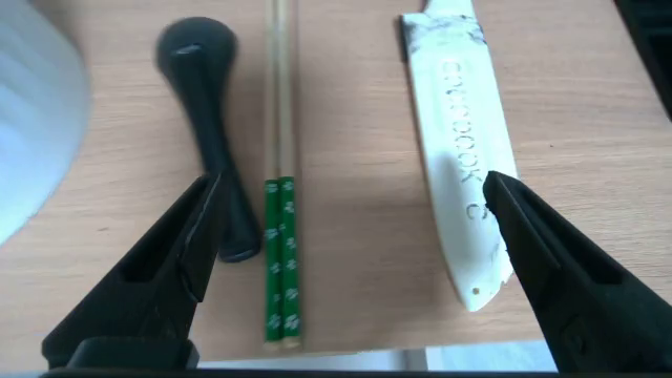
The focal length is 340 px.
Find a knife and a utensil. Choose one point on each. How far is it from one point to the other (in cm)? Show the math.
Knife: pixel (457, 180), depth ≈ 16.8 cm
Utensil: pixel (211, 137), depth ≈ 17.1 cm
Offset in the image plane ≈ 12.3 cm
Depth offset = 17.1 − 16.8 = 0.3 cm
Straight-line distance = √(offset in the image plane² + depth offset²) = √(12.3² + 0.3²) = 12.3 cm
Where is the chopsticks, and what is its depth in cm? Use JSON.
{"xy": [281, 210], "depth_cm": 16.5}
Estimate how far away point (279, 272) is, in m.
0.16
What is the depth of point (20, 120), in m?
0.15
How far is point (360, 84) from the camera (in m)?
0.20
